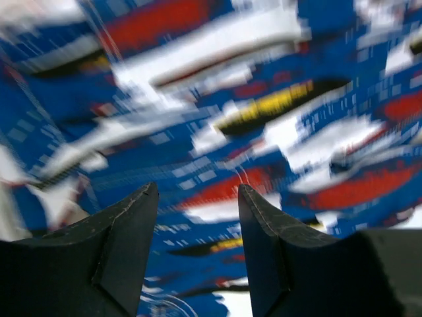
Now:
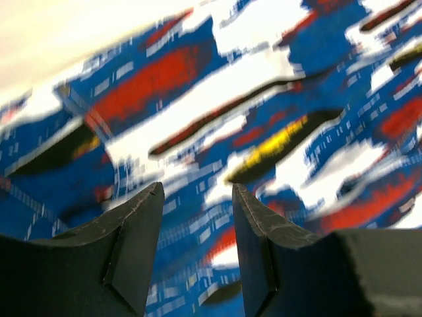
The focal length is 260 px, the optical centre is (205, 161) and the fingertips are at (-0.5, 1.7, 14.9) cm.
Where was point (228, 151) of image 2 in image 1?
[227, 98]
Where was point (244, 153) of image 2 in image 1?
[241, 104]
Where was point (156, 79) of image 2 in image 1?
[168, 12]
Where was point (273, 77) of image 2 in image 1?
[282, 34]
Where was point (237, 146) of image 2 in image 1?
[238, 96]
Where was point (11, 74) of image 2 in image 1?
out of view
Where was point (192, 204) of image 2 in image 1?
[182, 143]
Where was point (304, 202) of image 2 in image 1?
[291, 168]
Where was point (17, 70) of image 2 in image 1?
out of view
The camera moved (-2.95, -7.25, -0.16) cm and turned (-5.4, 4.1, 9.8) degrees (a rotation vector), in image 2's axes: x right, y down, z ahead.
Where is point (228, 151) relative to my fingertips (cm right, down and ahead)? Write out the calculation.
Same point in image 1: (227, 98)
Lens distortion: small
Without the rotation = (227, 98) rotated by (5.4, -4.1, -9.8) degrees = (195, 70)
Parallax in y = 70 - 151 = -81 px
Pixels from centre = 70 - 161 = -91 px
Depth = (focal length * move down - pixels from centre * move ahead) / parallax = (260 * (-7.25) - (-91) * (-0.16)) / (-81) = (-1885 - 14.56) / (-81) = -1899.56 / (-81) = 23.5 cm
Right of the camera = (x - centre x) * depth / focal length = (228 - 205) * 23.5 / 260 = 2.1 cm
Down from the camera = (y - centre y) * depth / focal length = (151 - 161) * 23.5 / 260 = -0.9 cm
Offset = (right, down, depth) - fingertips = (2.1, -0.9, 23.5) - (-0.5, 1.7, 14.9) = (2.6, -2.6, 8.6) cm
Would closing now pinch that exact spot? no
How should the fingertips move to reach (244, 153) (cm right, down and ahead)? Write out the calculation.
Same point in image 1: (241, 104)
Lens distortion: small
Without the rotation = (241, 104) rotated by (5.4, -4.1, -9.8) degrees = (210, 74)
Parallax in y = 74 - 153 = -79 px
Pixels from centre = 74 - 161 = -87 px
Depth = (focal length * move down - pixels from centre * move ahead) / parallax = (260 * (-7.25) - (-87) * (-0.16)) / (-79) = (-1885 - 13.92) / (-79) = -1898.92 / (-79) = 24.0 cm
Right of the camera = (x - centre x) * depth / focal length = (244 - 205) * 24.0 / 260 = 3.6 cm
Down from the camera = (y - centre y) * depth / focal length = (153 - 161) * 24.0 / 260 = -0.7 cm
Offset = (right, down, depth) - fingertips = (3.6, -0.7, 24.0) - (-0.5, 1.7, 14.9) = (4.1, -2.4, 9.1) cm
Would closing now pinch that exact spot? no
